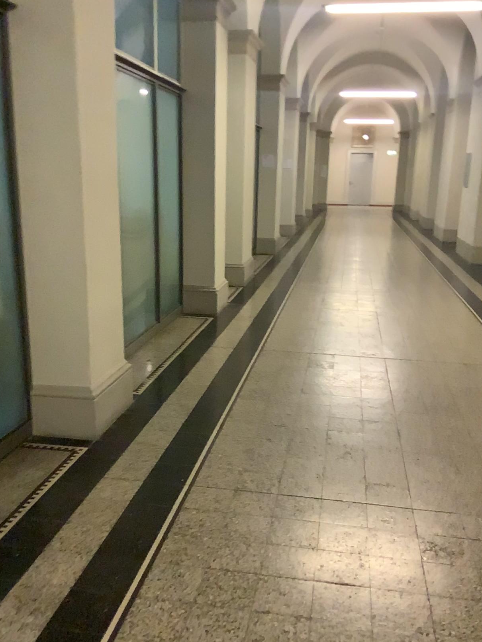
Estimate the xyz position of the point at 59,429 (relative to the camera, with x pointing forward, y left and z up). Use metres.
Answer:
(3.49, 1.00, -0.60)

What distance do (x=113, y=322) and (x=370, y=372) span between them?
79.4 inches

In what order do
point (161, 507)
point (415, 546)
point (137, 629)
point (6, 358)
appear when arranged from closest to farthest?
point (137, 629) → point (415, 546) → point (161, 507) → point (6, 358)

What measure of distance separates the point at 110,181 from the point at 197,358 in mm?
1801

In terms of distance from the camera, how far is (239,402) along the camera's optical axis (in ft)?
13.3

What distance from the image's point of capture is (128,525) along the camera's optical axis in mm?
2625

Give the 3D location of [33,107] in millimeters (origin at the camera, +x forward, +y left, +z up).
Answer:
(3164, 1029, 1058)

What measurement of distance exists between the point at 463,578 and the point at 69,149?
2.61 m

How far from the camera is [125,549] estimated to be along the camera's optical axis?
8.07 ft

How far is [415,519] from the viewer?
272 cm

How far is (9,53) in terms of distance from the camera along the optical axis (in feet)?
10.2

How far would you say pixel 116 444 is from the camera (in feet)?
11.2

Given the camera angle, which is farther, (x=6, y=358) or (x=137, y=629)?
(x=6, y=358)

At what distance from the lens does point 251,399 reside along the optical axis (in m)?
4.12

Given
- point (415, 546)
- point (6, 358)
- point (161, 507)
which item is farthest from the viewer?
point (6, 358)

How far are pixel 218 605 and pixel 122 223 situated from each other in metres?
2.30

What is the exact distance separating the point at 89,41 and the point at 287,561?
8.75ft

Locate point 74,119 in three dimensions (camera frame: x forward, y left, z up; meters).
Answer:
(3.16, 0.82, 1.00)

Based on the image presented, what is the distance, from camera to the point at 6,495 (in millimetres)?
2783

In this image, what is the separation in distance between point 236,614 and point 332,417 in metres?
1.89

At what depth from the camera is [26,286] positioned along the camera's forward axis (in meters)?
3.40

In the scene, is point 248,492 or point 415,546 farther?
point 248,492

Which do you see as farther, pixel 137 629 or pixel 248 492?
pixel 248 492
